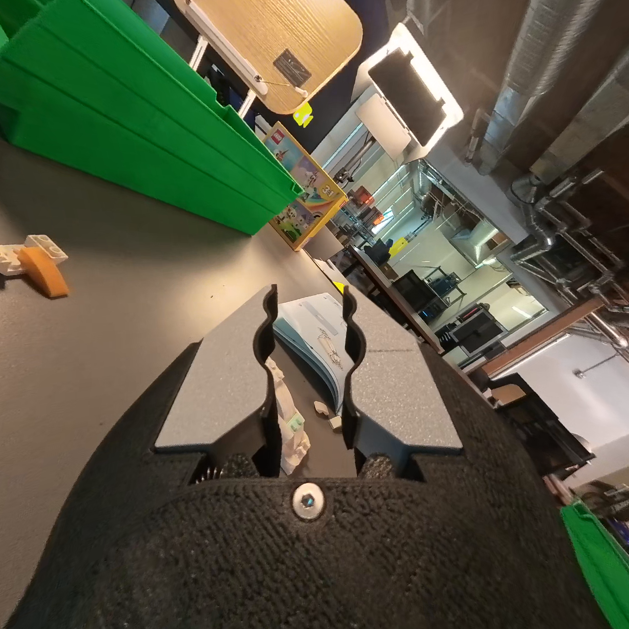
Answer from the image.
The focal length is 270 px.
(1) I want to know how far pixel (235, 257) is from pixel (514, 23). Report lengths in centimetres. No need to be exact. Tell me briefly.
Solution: 399cm
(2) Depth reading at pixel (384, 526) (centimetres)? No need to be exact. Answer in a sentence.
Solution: It's about 5cm away.
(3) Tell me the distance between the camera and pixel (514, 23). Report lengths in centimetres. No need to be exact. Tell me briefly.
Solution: Depth: 255cm.
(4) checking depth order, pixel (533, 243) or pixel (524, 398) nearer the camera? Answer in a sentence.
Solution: Pretty sure it's pixel (524, 398).
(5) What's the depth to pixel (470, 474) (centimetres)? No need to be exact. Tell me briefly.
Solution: 6cm.
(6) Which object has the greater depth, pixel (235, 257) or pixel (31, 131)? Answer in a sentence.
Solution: I think pixel (235, 257).
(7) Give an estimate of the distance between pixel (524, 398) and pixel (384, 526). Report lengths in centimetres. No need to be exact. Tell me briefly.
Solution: Approximately 216cm.
